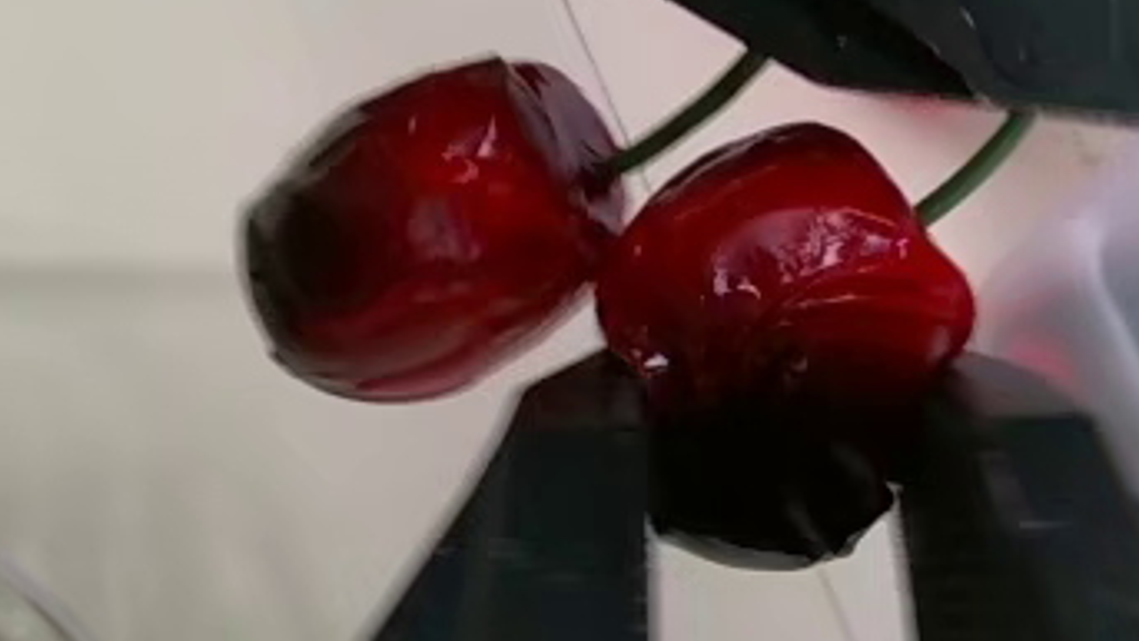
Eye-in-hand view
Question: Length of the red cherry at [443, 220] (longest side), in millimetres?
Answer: 32 mm

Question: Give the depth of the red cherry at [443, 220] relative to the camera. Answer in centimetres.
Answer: 9.4 cm

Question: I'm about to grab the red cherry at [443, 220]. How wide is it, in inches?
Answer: 0.9 in

